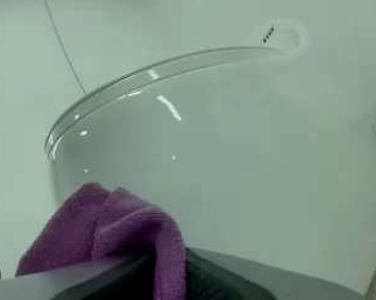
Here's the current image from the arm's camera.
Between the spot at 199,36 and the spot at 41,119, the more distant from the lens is the spot at 199,36.
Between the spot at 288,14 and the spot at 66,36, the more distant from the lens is the spot at 66,36.
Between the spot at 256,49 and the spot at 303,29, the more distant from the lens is the spot at 303,29.
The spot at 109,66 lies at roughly 109 cm from the camera.
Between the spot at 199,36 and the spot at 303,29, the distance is 93 cm.
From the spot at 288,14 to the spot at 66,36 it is 136 cm.
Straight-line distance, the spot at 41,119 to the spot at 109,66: 55 cm.
